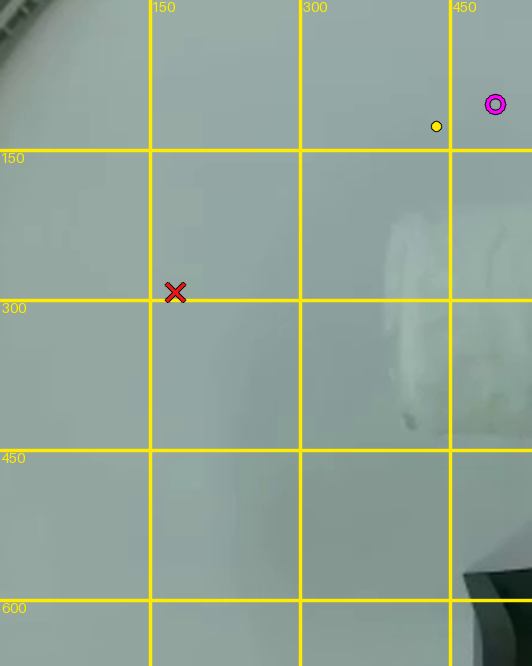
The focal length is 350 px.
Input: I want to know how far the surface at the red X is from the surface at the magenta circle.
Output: 42.2 cm
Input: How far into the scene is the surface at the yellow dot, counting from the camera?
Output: 32.1 cm
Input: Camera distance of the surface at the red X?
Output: 39.2 cm
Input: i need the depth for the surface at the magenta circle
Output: 30.0 cm
